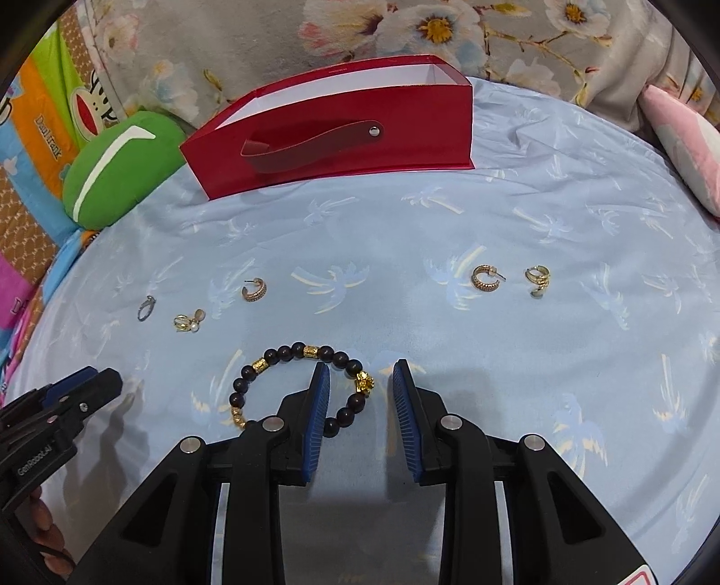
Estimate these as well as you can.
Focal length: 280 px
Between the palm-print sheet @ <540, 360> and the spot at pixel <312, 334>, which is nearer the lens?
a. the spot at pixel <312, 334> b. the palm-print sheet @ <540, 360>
b
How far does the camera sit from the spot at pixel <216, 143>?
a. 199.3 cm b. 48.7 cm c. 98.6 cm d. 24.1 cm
d
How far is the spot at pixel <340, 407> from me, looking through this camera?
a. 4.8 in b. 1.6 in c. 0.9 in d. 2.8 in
a
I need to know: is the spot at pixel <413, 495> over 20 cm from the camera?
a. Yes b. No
b
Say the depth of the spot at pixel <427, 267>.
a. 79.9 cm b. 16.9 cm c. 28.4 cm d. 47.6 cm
b
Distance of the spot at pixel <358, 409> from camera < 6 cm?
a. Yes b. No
b
